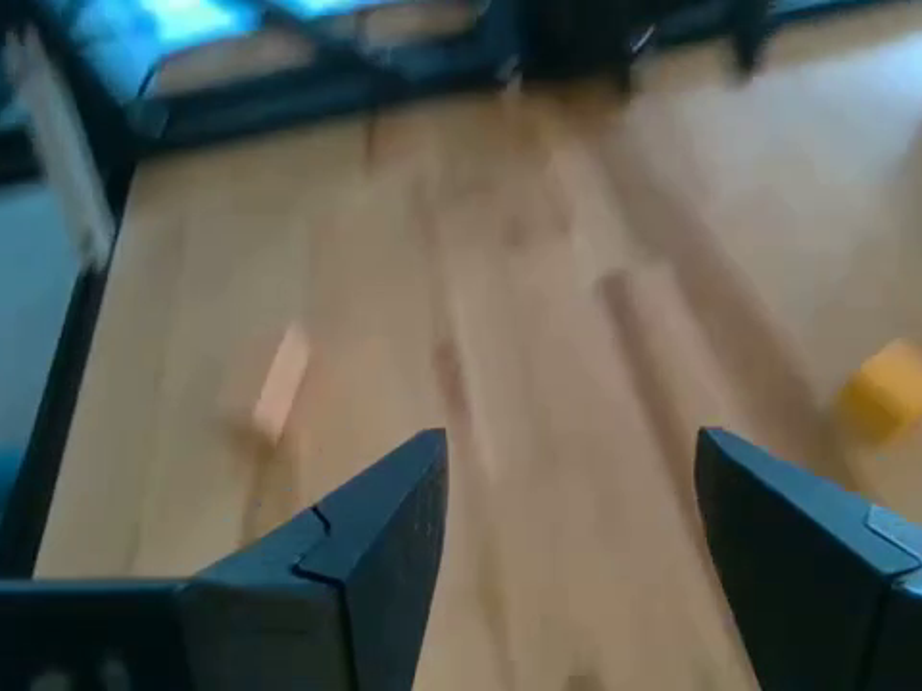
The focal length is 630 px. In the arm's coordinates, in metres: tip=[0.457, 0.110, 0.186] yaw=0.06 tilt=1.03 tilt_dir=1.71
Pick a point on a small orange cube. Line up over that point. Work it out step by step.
Small orange cube: pixel (897, 384)
Spot straight below the gripper: (604, 673)
Offset right in the image ≈ 0.147 m
Offset up in the image ≈ 0.112 m
Image right, in the arm's axes = (cos(yaw), sin(yaw)) = (cos(0.06), sin(0.06)) = (0.998, 0.060)
Image up, in the arm's axes = (-sin(yaw), cos(yaw)) = (-0.060, 0.998)
Move = offset right × image right + offset up × image up = 0.147 × (0.998, 0.060) + 0.112 × (-0.060, 0.998) = (0.140, 0.121) m
Goal = tip + move = (0.457, 0.110) + (0.140, 0.121) = (0.597, 0.231) m
Distance to move = √(0.140² + 0.121²) = 0.185 m
Lined up before moving (within 0.02 m)? 0.185 ≥ 0.02, so no
